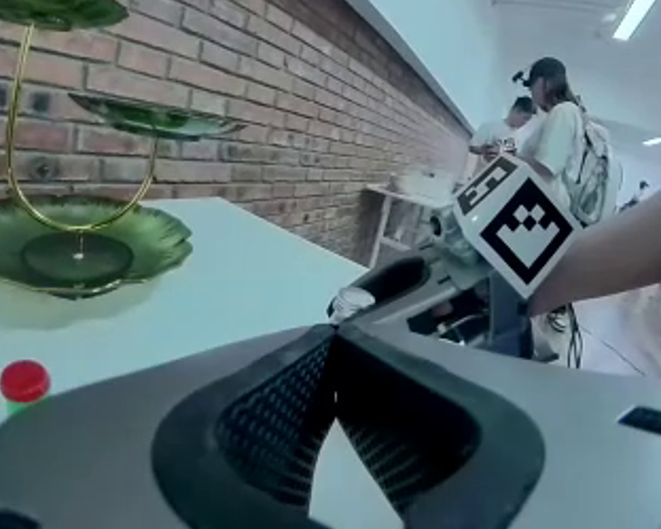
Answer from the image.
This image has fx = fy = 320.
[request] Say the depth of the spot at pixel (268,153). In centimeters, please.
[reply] 93.7
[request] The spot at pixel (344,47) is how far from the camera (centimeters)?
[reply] 101.5
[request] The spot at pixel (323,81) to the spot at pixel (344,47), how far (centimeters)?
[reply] 18.5
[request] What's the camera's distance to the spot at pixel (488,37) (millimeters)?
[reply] 2593
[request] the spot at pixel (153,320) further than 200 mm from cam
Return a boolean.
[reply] true
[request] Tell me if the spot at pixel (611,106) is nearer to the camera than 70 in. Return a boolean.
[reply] false
